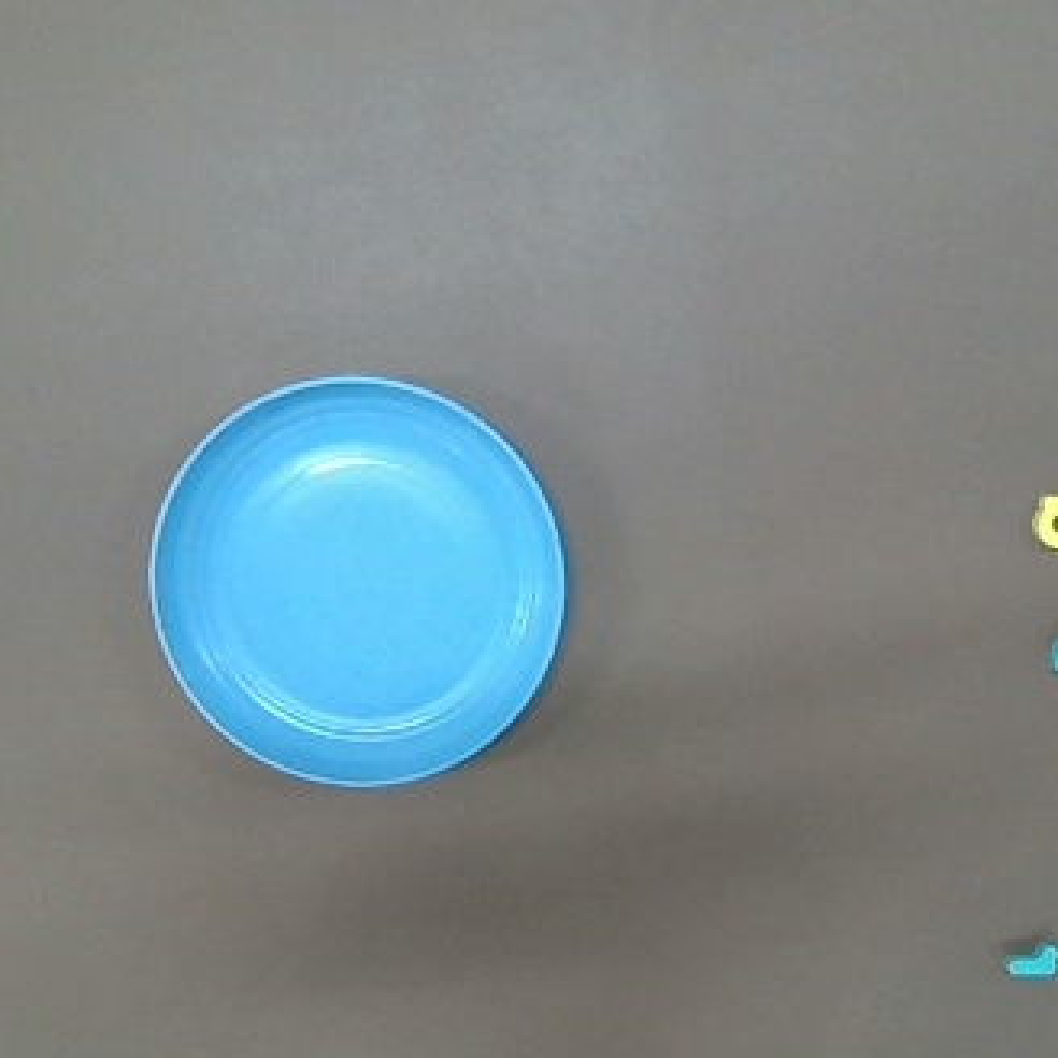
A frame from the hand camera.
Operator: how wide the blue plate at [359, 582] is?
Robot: about 19.9 centimetres
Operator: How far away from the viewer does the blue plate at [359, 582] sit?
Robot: about 61.4 centimetres
